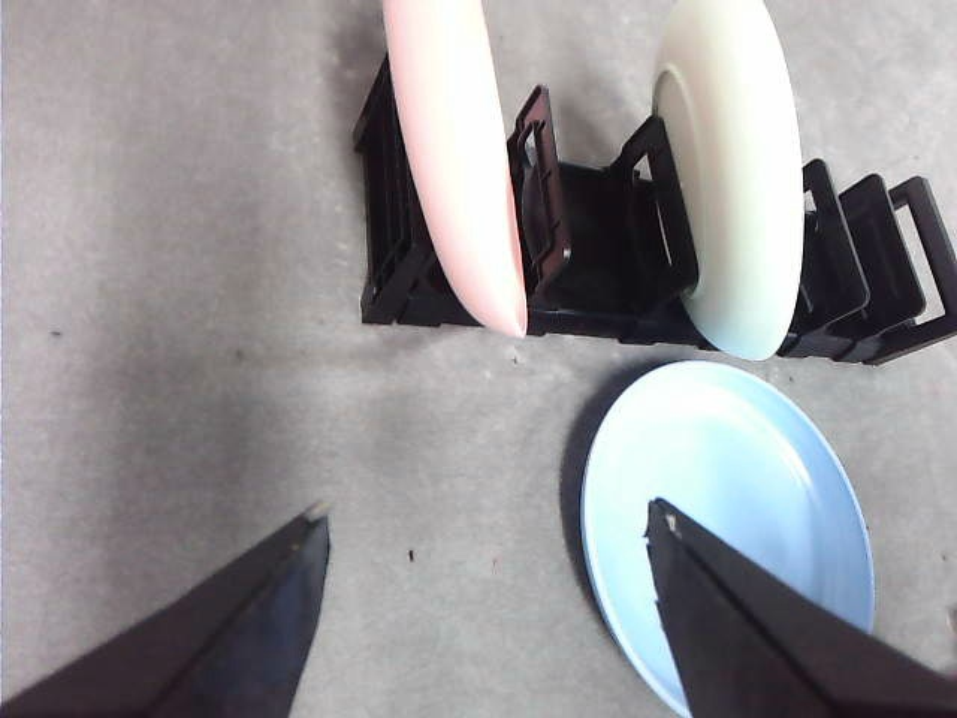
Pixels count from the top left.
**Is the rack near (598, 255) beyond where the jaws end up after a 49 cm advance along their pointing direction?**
no

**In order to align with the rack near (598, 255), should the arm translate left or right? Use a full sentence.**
Relative to the gripper, the rack near (598, 255) is on the right.

